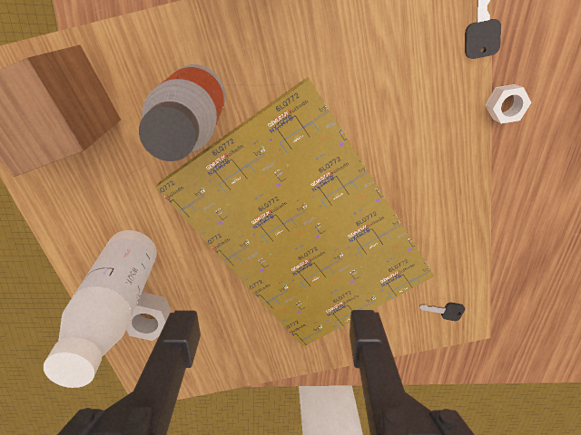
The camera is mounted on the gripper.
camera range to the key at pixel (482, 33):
12 inches
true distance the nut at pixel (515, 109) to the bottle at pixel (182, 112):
10 inches
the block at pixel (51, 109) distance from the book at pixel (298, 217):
8 inches
